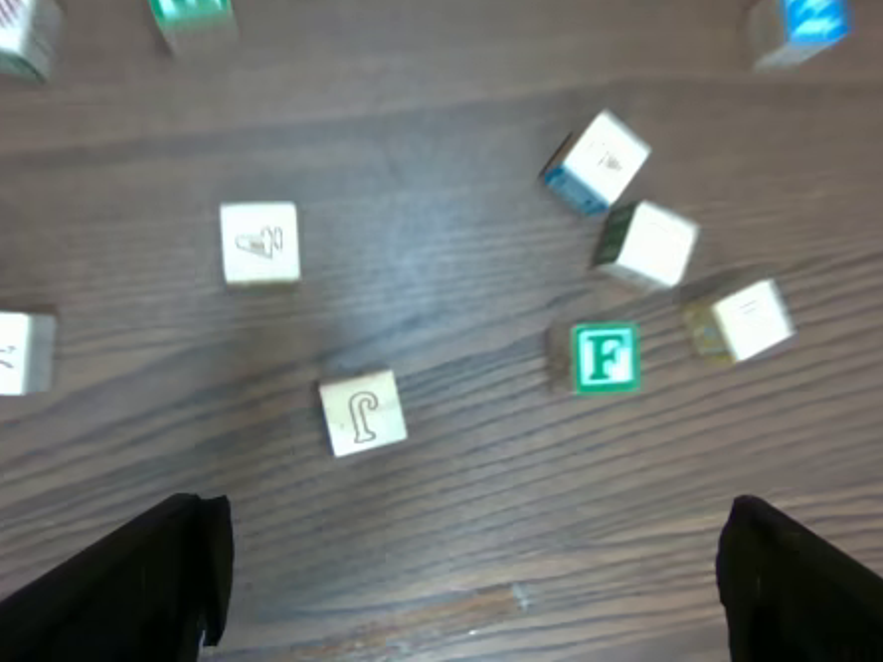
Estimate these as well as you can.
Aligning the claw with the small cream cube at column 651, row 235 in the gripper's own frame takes 89 mm right and 26 mm down.
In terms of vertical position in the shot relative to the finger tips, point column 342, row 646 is further down.
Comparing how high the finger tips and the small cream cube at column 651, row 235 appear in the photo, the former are lower.
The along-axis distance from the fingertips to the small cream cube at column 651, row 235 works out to 200 mm.
